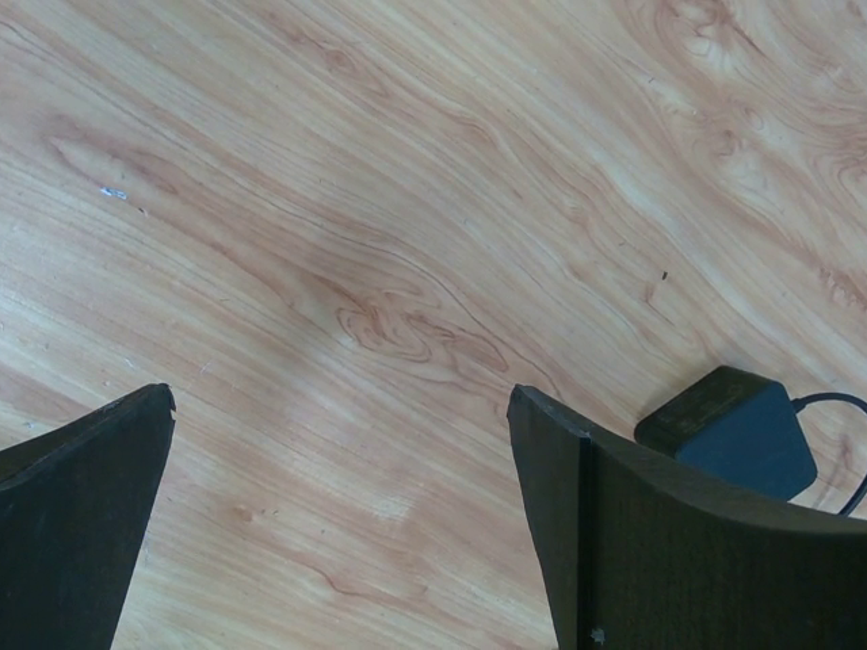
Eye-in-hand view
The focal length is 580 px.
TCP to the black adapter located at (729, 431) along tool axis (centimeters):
4.9
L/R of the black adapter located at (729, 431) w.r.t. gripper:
right
